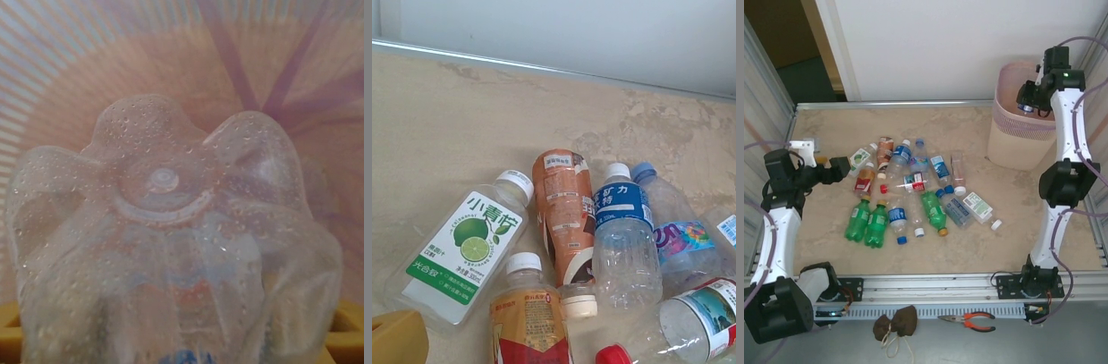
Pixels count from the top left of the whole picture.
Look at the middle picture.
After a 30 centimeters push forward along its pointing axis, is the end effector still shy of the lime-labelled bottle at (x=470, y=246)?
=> nope
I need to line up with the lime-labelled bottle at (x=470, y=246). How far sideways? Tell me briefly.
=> 9.7 centimeters left to line up with the lime-labelled bottle at (x=470, y=246).
